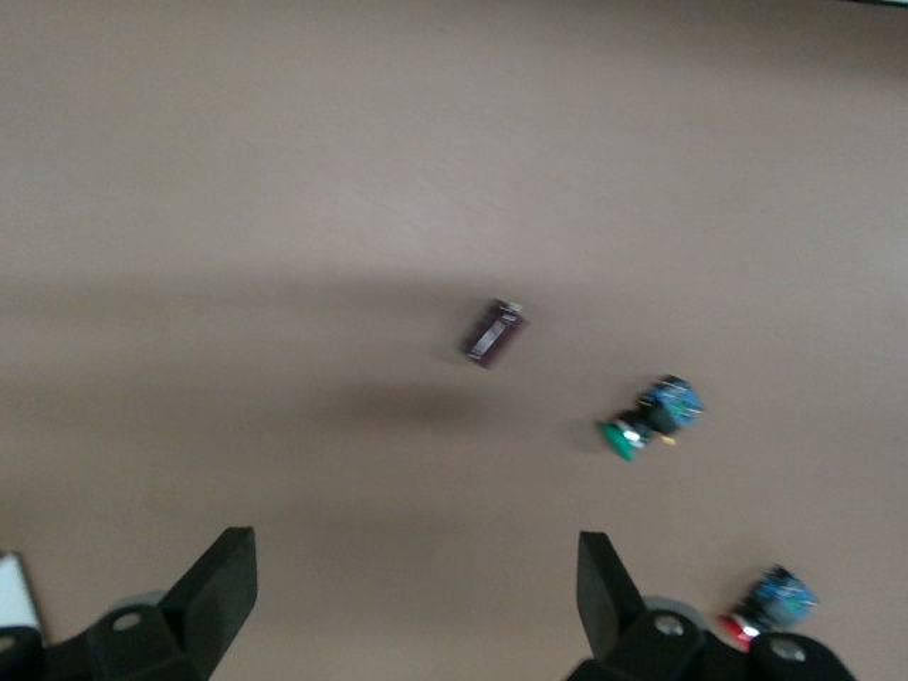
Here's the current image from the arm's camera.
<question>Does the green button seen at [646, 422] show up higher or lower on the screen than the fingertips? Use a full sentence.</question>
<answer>In the 2D image, the green button seen at [646, 422] appears higher than the fingertips.</answer>
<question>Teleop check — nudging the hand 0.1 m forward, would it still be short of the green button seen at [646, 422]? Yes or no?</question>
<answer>yes</answer>
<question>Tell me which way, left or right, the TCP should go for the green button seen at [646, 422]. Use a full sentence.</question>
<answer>For alignment with the green button seen at [646, 422], the direction of travel is right.</answer>
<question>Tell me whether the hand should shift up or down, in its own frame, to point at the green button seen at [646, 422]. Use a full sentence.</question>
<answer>To aim directly at the green button seen at [646, 422], the end effector must shift, in its own frame, down.</answer>
